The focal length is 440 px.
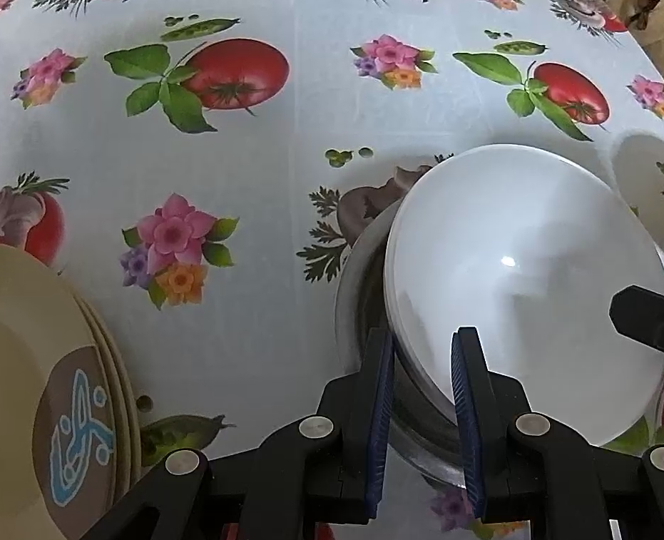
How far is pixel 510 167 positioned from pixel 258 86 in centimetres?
16.2

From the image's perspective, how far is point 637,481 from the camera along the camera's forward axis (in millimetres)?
58

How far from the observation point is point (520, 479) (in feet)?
0.216

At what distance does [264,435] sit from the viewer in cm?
17.0

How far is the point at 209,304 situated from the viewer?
0.190m

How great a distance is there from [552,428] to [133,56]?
0.987ft

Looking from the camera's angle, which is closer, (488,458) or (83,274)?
(488,458)

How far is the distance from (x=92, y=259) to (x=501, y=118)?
25.2 cm

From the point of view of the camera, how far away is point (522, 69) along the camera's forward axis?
0.916ft

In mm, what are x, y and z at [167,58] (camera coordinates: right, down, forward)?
(-113, -131, 248)

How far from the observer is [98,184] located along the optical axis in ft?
0.682

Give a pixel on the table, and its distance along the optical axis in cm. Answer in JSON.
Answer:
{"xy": [279, 152], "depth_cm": 22.5}

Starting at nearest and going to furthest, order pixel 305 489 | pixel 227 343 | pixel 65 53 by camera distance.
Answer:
pixel 305 489
pixel 227 343
pixel 65 53

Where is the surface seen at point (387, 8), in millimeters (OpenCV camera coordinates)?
(36, -199, 292)

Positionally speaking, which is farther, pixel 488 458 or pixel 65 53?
pixel 65 53

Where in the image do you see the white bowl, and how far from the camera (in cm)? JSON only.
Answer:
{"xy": [521, 287], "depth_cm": 16.4}

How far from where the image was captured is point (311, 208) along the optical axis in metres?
0.213

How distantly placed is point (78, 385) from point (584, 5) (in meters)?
0.532

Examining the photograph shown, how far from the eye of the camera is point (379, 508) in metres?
0.161
